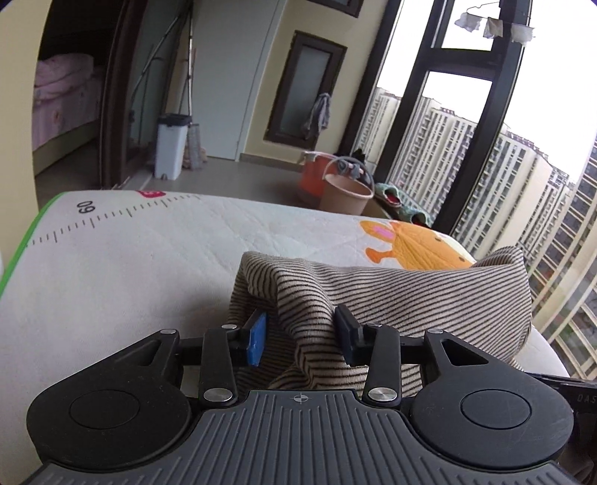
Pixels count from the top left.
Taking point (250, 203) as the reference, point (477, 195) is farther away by 68.6 centimetres.
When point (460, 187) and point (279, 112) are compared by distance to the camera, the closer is point (460, 187).
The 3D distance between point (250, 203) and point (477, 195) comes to 114.0 centimetres.
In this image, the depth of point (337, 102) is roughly 214.4 centimetres.
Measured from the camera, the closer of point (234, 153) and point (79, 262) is point (79, 262).
